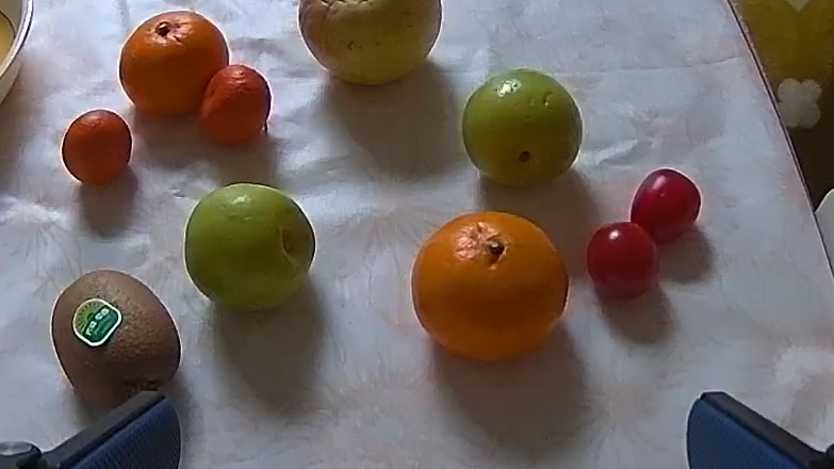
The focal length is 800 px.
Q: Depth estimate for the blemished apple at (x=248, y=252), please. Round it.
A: 31 cm, roughly.
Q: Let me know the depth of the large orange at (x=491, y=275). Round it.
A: Somewhere near 29 cm.
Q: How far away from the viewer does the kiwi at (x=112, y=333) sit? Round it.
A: Around 29 cm.
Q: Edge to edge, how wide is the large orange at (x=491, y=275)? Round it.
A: Approximately 6 cm.
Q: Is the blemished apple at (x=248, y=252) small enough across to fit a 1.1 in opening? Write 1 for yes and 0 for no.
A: 0
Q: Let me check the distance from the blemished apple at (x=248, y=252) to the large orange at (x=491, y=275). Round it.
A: 10 cm
